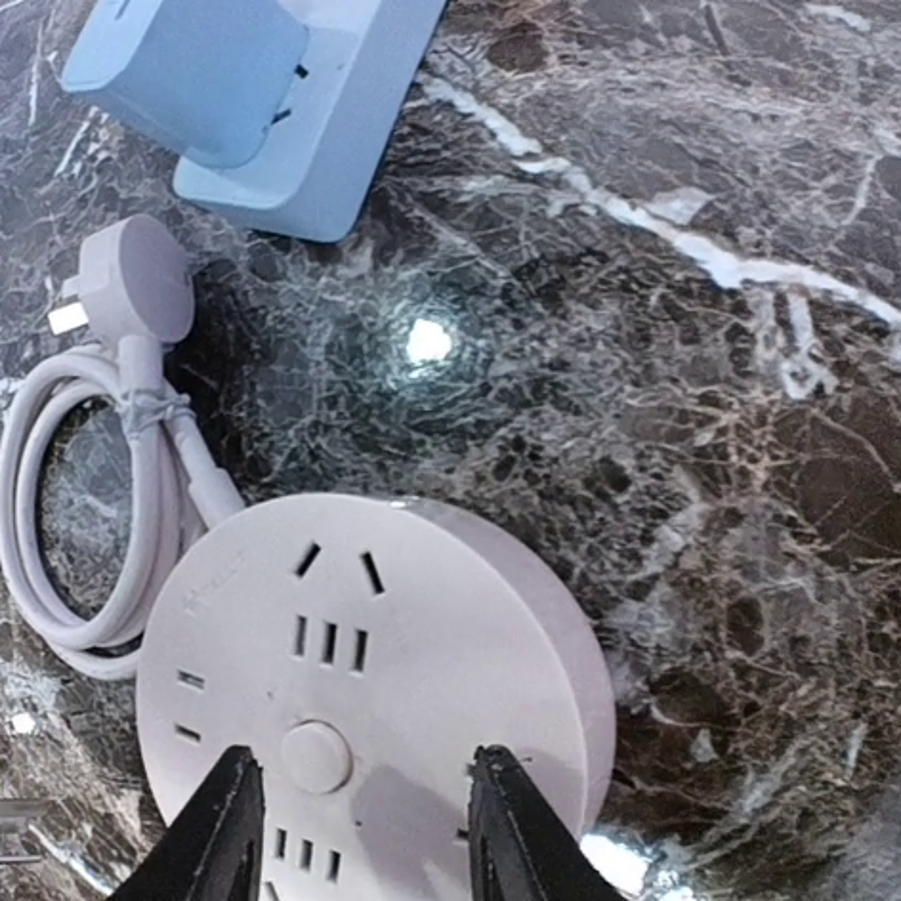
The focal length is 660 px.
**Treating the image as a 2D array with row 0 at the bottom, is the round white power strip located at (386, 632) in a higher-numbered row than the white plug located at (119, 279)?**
no

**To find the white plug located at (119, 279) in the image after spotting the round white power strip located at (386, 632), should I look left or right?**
left

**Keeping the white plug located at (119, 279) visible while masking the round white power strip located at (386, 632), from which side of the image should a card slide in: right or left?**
right

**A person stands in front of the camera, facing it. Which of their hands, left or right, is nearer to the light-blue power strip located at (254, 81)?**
right

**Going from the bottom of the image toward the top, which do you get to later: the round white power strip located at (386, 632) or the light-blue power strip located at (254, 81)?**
the light-blue power strip

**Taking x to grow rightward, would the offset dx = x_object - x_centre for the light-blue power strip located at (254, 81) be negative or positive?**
negative

